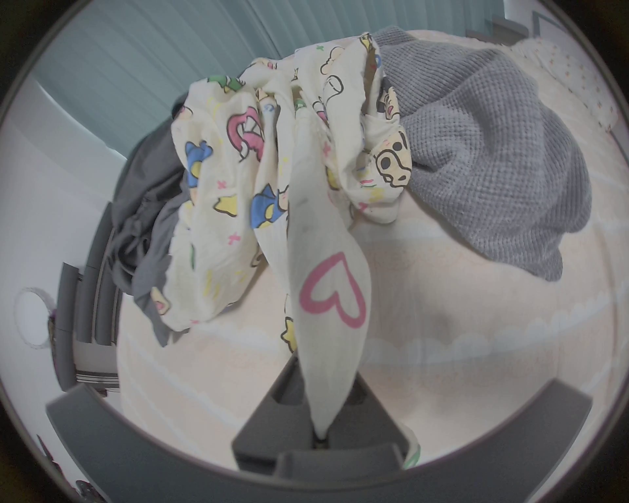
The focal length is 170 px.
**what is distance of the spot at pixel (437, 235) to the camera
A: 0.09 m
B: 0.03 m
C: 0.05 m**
A

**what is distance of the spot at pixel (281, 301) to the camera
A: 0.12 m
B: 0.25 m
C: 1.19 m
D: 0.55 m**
A

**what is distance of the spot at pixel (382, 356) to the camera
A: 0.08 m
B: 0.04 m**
A

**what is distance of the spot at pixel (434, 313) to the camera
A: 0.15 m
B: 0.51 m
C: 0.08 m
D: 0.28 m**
C

